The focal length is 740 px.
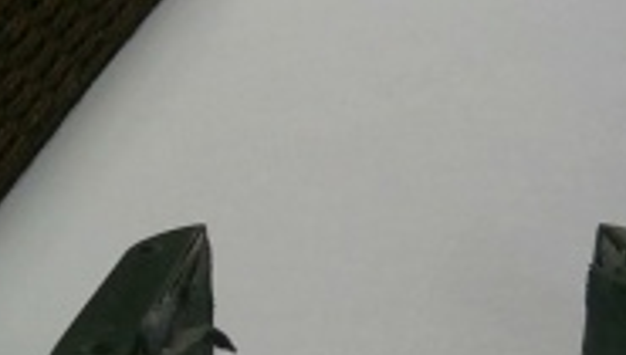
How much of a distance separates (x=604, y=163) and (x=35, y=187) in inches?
11.66

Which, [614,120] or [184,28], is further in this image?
[184,28]

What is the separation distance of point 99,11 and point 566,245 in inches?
12.31

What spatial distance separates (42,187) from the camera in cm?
39.2

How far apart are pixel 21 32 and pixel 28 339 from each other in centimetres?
17.0

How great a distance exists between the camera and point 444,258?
22.3cm

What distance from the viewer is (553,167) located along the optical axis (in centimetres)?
22.1

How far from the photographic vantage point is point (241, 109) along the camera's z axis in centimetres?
33.4

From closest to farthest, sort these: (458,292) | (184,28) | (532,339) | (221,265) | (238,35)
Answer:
(532,339)
(458,292)
(221,265)
(238,35)
(184,28)

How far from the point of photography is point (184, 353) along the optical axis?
0.085 meters

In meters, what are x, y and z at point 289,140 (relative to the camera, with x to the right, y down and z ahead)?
(-0.009, -0.015, 0.302)

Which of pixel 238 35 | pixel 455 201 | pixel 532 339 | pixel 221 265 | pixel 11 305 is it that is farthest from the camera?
pixel 238 35

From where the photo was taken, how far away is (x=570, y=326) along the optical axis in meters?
0.187

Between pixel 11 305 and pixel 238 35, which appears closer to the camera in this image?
pixel 11 305

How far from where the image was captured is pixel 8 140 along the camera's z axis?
1.323ft

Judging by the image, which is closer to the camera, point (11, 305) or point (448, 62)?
point (448, 62)

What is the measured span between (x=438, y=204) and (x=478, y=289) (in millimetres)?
37

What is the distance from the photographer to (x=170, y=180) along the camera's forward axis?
331 mm

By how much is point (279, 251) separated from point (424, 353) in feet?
0.254

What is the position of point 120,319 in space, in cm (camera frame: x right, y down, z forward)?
(-2.1, 1.6, 8.0)

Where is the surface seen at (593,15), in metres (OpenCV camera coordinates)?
(0.096, -0.055, 0.252)

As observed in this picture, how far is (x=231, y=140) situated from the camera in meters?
0.324

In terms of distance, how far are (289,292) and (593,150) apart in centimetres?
10.8
